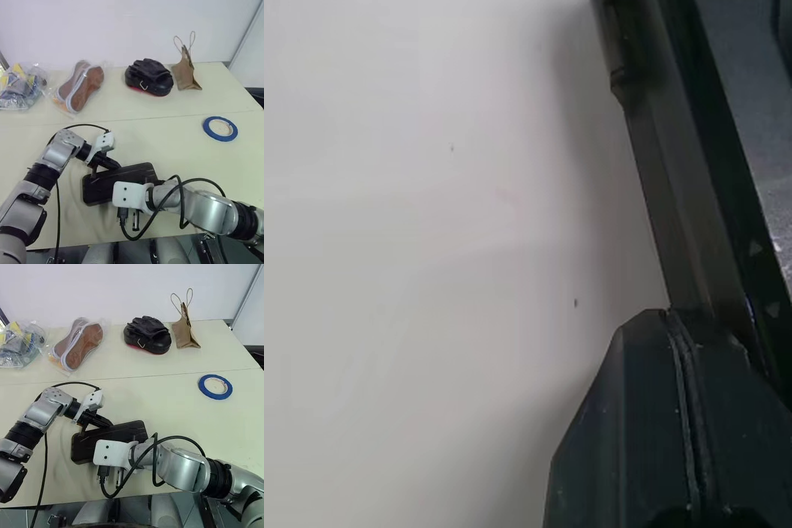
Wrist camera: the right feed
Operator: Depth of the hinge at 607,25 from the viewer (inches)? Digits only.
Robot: 4.6
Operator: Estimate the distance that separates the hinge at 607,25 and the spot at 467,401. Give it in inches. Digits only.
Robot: 3.0
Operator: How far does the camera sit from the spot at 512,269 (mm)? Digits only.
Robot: 108
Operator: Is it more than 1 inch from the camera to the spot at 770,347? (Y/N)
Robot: Y
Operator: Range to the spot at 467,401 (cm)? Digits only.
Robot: 9.7
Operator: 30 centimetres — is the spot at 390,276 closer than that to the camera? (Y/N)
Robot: Y
